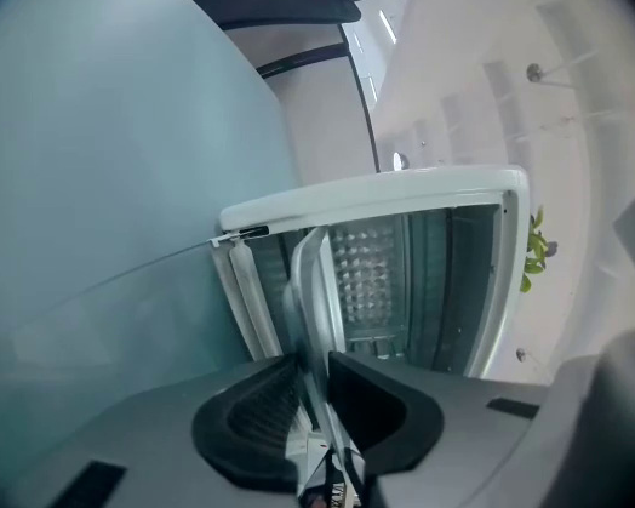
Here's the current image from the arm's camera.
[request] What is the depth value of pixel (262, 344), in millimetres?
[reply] 158
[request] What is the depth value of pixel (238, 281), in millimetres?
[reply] 138
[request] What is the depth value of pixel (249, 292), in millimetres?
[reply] 149
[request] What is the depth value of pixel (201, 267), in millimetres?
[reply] 128
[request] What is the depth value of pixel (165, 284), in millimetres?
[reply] 94
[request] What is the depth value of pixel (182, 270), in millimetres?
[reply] 109
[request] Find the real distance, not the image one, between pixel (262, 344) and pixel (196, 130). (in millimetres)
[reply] 209
